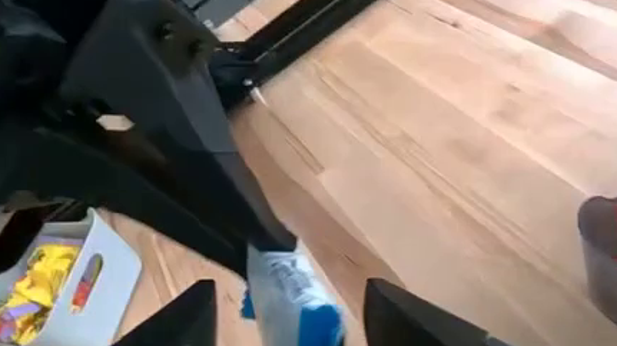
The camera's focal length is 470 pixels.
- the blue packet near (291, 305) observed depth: 93 mm
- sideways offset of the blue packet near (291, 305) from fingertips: left 3 mm
